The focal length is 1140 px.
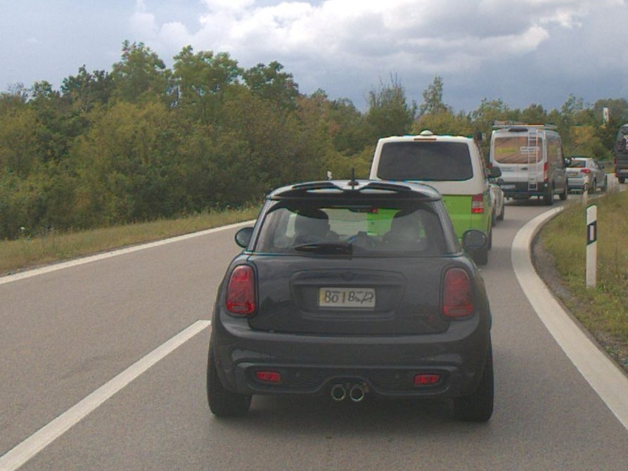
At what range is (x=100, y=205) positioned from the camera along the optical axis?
3785cm

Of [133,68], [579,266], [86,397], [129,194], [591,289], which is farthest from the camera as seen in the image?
[133,68]

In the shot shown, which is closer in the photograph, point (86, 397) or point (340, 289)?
point (340, 289)

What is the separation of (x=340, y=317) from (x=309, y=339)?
0.78 feet

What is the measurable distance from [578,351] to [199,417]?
414 cm

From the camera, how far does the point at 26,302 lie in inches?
506

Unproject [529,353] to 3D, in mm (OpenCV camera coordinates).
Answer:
(1788, 931, 9453)

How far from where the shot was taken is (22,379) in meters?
8.25

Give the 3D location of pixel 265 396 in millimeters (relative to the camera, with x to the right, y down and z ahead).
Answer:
(-278, 876, 6564)

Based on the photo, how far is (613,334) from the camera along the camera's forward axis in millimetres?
10817

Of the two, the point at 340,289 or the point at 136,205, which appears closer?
the point at 340,289

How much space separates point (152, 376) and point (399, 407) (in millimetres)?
2151

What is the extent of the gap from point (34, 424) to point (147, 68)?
50536 mm

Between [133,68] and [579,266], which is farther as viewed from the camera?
[133,68]

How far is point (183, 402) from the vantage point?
7.33m

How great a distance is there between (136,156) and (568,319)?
31.6 meters

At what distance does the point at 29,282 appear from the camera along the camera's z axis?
591 inches

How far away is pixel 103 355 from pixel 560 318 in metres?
4.73

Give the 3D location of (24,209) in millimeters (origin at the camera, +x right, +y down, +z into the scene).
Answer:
(-8947, -783, 35172)

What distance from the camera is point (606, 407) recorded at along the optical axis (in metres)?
7.51

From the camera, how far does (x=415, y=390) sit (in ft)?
21.3

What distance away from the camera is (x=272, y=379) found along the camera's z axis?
20.6ft

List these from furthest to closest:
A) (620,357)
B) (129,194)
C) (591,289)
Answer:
(129,194)
(591,289)
(620,357)
